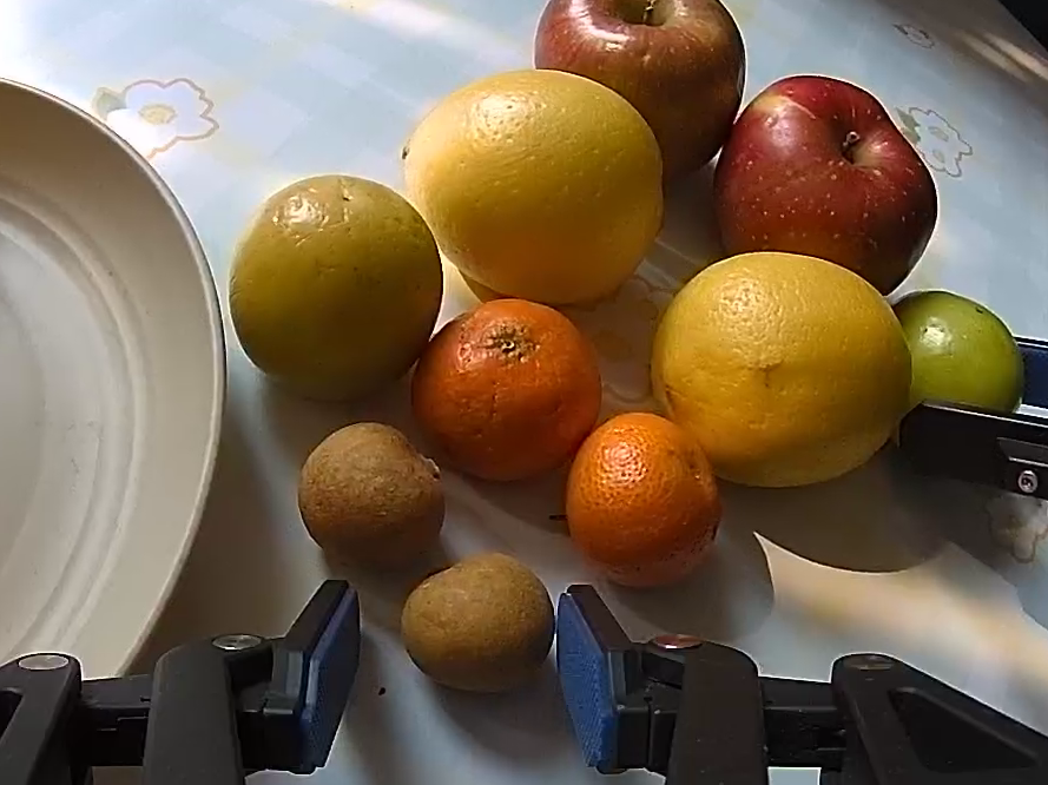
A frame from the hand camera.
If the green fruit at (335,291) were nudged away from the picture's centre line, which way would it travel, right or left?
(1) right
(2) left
2

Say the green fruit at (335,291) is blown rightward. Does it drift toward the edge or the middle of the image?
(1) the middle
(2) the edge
1

